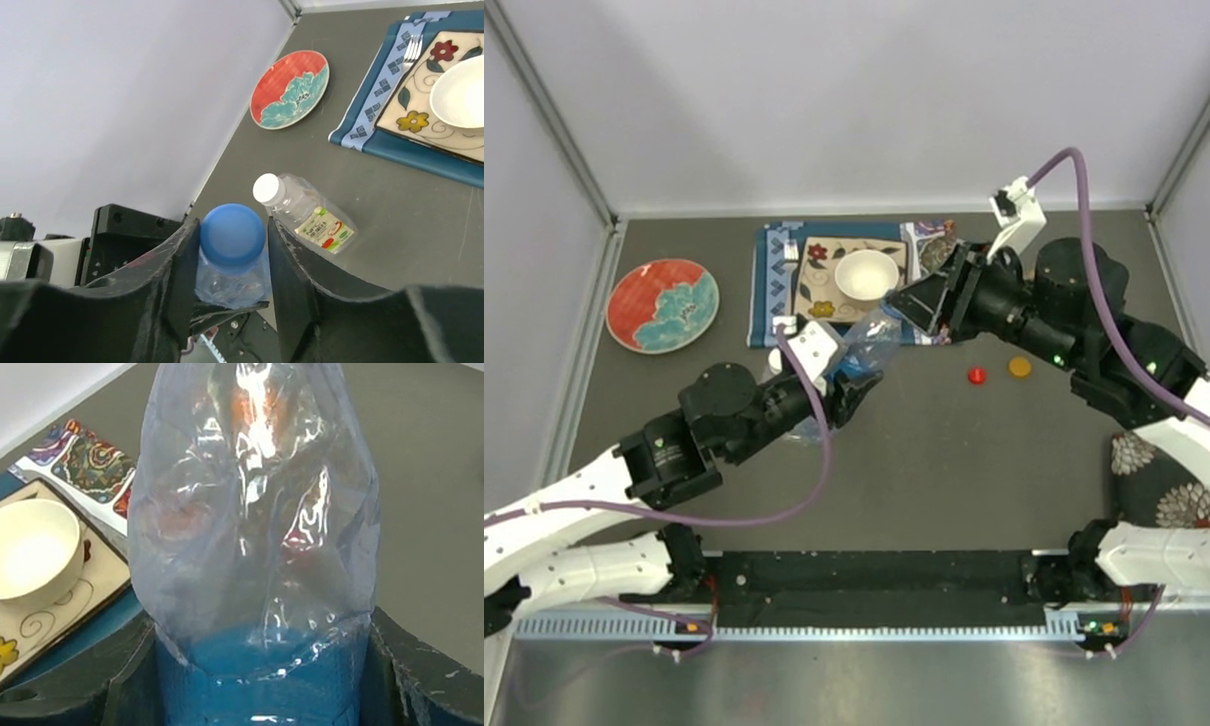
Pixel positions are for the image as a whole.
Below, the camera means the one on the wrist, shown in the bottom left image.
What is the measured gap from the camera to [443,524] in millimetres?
543

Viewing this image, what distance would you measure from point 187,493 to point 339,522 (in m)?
0.03

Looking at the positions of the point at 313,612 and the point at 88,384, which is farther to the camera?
the point at 88,384

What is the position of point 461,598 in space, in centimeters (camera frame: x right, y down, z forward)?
(21.6, 5.3, 49.0)

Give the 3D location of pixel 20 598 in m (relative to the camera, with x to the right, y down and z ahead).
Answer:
(-0.199, 0.048, 0.461)

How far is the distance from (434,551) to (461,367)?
0.33 m

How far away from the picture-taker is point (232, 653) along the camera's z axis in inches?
3.63

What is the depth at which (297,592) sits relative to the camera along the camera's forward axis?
3.65 inches

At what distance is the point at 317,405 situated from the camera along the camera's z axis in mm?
94

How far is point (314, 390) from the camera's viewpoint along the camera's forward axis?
0.09 metres

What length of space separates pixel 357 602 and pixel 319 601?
10mm

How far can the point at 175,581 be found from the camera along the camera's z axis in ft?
0.31

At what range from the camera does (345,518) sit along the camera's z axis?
0.315 feet

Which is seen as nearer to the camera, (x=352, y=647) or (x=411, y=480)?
(x=352, y=647)

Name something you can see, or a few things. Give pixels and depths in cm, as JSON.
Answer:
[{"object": "blue-tinted bottle", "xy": [256, 483], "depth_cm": 9.0}]

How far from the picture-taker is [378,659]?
9.6 cm

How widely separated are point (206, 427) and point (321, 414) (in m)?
0.02

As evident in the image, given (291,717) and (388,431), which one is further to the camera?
(388,431)
